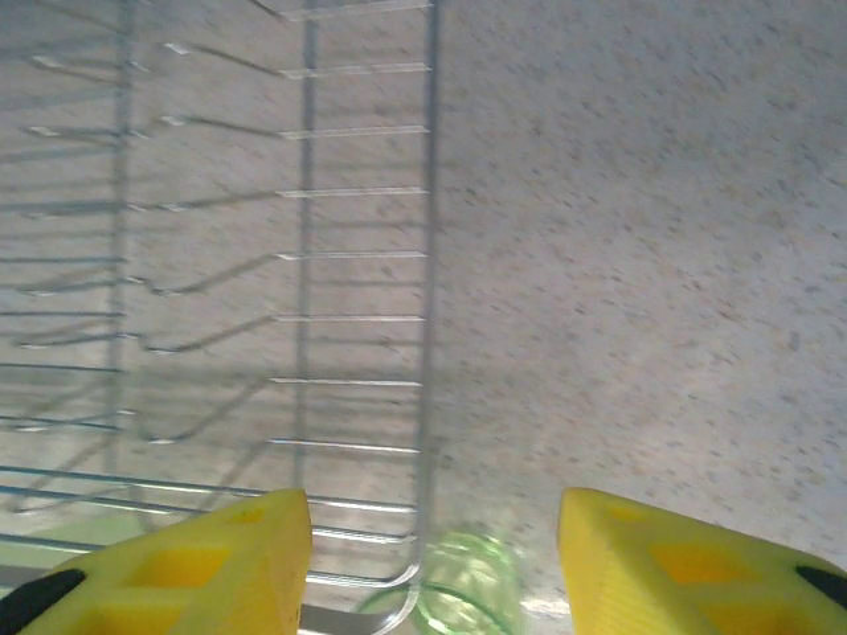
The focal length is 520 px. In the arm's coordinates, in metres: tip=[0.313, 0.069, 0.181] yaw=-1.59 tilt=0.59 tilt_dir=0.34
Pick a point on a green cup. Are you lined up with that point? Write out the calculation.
Green cup: pixel (469, 595)
Spot straight below the gripper: (510, 423)
Gap right in the image ≈ -0.023 m
Gap up in the image ≈ -0.084 m
Image right, in the arm's axes = (cos(yaw), sin(yaw)) = (cos(-1.59), sin(-1.59)) = (-0.019, -1.000)
Image up, in the arm's axes = (-sin(yaw), cos(yaw)) = (1.000, -0.019)
Move = gap right × image right + gap up × image up = -0.023 × (-0.019, -1.000) + (-0.084) × (1.000, -0.019) = (-0.084, 0.025) m
Goal = tip + move = (0.313, 0.069) + (-0.084, 0.025) = (0.229, 0.094) m
Distance to move = √((-0.084)² + 0.025²) = 0.088 m
Lined up (within 0.02 m)? 0.088 ≥ 0.02, so no
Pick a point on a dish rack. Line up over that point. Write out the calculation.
Dish rack: pixel (219, 162)
Spot straight below the gripper: (510, 423)
Gap right in the image ≈ -0.160 m
Gap up in the image ≈ 0.147 m
Image right, in the arm's axes = (cos(yaw), sin(yaw)) = (cos(-1.59), sin(-1.59)) = (-0.019, -1.000)
Image up, in the arm's axes = (-sin(yaw), cos(yaw)) = (1.000, -0.019)
Move = gap right × image right + gap up × image up = -0.160 × (-0.019, -1.000) + 0.147 × (1.000, -0.019) = (0.150, 0.157) m
Goal = tip + move = (0.313, 0.069) + (0.150, 0.157) = (0.463, 0.226) m
Distance to move = √(0.150² + 0.157²) = 0.217 m
Lined up before moving (within 0.02 m)? 0.217 ≥ 0.02, so no
